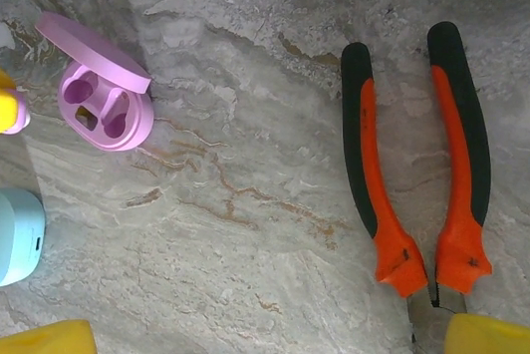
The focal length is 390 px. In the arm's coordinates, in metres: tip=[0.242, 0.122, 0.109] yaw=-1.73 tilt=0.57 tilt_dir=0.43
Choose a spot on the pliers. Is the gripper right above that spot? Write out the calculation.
Pliers: at (434, 302)
Spot straight below the gripper: (337, 267)
Offset right in the image ~ 0.041 m
Offset up in the image ~ -0.011 m
Image right, in the arm's axes = (cos(yaw), sin(yaw)) = (cos(-1.73), sin(-1.73)) = (-0.159, -0.987)
Image up, in the arm's axes = (-sin(yaw), cos(yaw)) = (0.987, -0.159)
Move = offset right * image right + offset up * image up = 0.041 * (-0.159, -0.987) + (-0.011) * (0.987, -0.159) = (-0.017, -0.039) m
Target = tip + move = (0.242, 0.122) + (-0.017, -0.039) = (0.225, 0.083) m
Length of the move = sqrt((-0.017)**2 + (-0.039)**2) = 0.043 m
Lined up (within 0.02 m)? 0.043 >= 0.02, so no
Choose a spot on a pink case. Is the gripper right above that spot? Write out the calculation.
Pink case: at (104, 101)
Spot straight below the gripper: (337, 267)
Offset right in the image ~ -0.116 m
Offset up in the image ~ 0.086 m
Image right, in the arm's axes = (cos(yaw), sin(yaw)) = (cos(-1.73), sin(-1.73)) = (-0.159, -0.987)
Image up, in the arm's axes = (-sin(yaw), cos(yaw)) = (0.987, -0.159)
Move = offset right * image right + offset up * image up = -0.116 * (-0.159, -0.987) + 0.086 * (0.987, -0.159) = (0.103, 0.101) m
Target = tip + move = (0.242, 0.122) + (0.103, 0.101) = (0.345, 0.223) m
Length of the move = sqrt(0.103**2 + 0.101**2) = 0.144 m
Lined up (within 0.02 m)? 0.144 >= 0.02, so no
